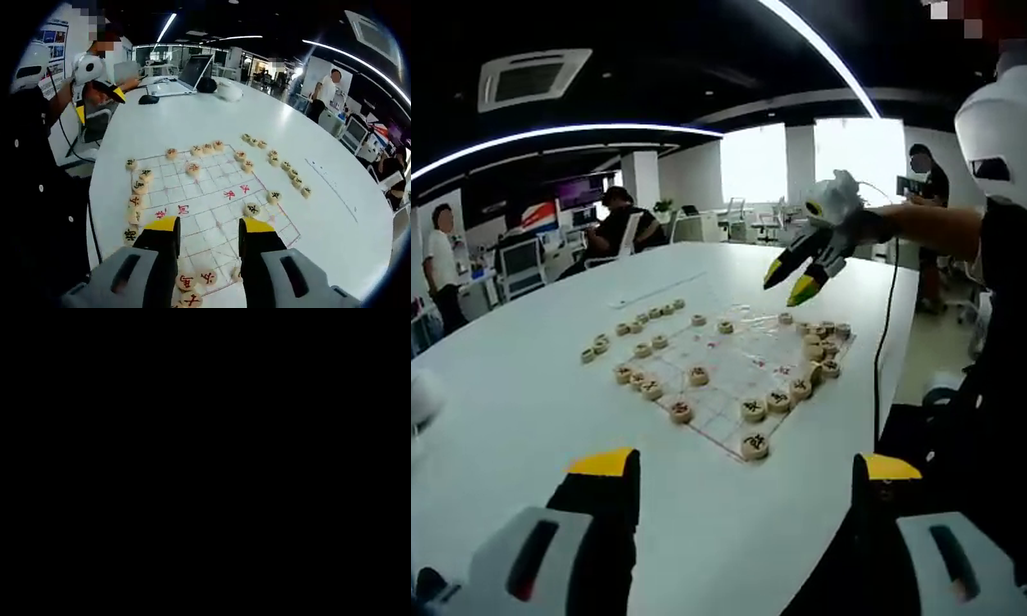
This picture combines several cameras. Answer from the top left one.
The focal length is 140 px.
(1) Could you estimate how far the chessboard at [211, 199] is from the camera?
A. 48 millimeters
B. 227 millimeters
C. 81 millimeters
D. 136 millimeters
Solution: B. 227 millimeters
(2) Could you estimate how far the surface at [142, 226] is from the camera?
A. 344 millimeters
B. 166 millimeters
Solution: B. 166 millimeters
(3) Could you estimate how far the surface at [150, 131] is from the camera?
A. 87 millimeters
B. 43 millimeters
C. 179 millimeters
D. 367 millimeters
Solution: D. 367 millimeters
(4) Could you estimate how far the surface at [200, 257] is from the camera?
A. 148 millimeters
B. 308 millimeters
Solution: A. 148 millimeters
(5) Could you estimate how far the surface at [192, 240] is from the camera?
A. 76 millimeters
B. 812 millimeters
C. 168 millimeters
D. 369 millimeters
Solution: C. 168 millimeters
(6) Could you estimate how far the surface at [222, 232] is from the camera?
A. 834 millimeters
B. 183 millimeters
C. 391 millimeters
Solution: B. 183 millimeters
